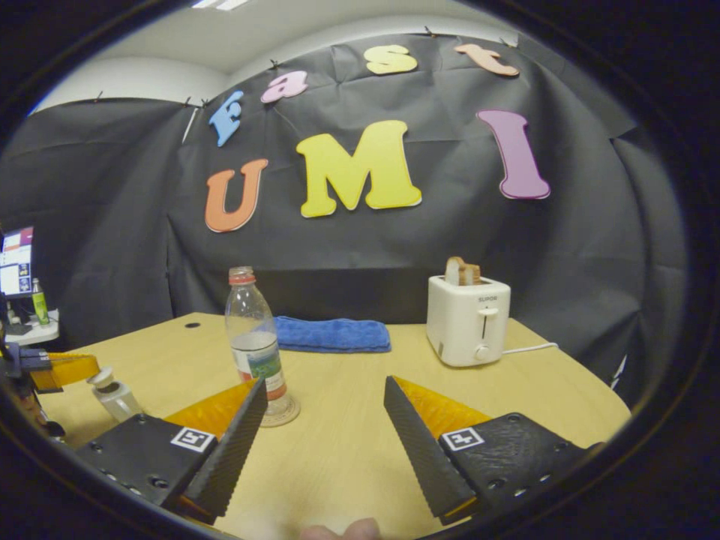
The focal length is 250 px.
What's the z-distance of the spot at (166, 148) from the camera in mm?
Roughly 920 millimeters.

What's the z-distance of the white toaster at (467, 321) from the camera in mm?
Roughly 352 millimeters.

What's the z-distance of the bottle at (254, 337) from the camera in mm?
Roughly 240 millimeters.

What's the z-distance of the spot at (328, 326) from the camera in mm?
Roughly 604 millimeters.

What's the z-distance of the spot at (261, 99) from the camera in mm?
Roughly 800 millimeters.

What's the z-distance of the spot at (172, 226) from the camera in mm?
Roughly 954 millimeters.

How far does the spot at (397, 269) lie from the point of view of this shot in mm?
Depth: 616 millimeters.

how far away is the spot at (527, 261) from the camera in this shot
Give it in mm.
The depth is 486 millimeters.

